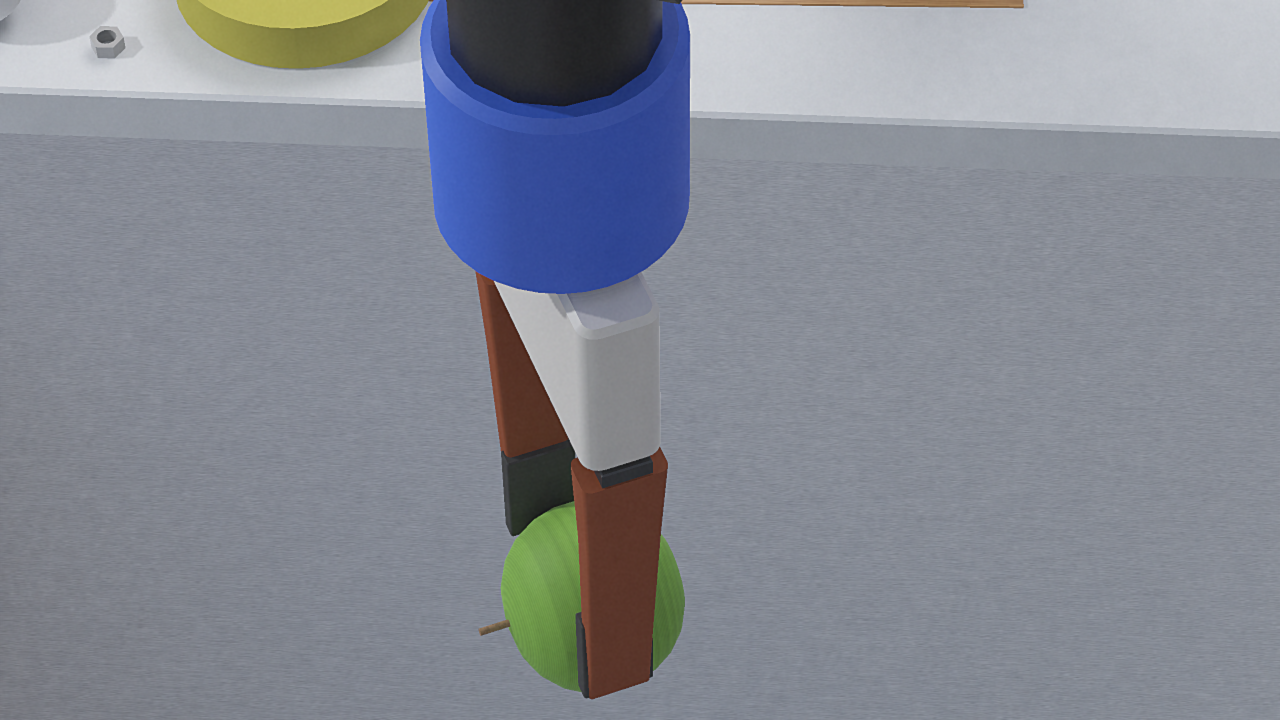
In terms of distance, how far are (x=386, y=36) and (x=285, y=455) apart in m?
1.086

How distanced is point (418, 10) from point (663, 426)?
1081 millimetres

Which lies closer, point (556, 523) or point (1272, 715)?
point (556, 523)

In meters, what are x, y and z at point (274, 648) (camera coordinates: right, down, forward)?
(-0.261, 0.206, 2.348)

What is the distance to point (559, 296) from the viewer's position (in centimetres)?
90.6

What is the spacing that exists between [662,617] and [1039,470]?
55.88 inches

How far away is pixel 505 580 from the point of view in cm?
106.4

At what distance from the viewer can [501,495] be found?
2.433 metres

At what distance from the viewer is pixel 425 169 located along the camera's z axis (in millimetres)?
2644

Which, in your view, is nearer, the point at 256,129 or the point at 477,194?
the point at 477,194

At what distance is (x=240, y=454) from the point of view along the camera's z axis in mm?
2461

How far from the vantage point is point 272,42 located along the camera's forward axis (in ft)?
4.557

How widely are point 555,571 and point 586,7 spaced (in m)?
0.267

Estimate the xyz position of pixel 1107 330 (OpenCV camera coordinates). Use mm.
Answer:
(360, -23, 2528)

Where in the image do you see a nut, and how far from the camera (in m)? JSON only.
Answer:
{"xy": [106, 36], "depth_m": 1.411}

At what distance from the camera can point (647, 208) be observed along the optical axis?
0.888m

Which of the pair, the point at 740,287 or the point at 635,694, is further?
the point at 740,287

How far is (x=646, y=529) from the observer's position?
0.973 meters
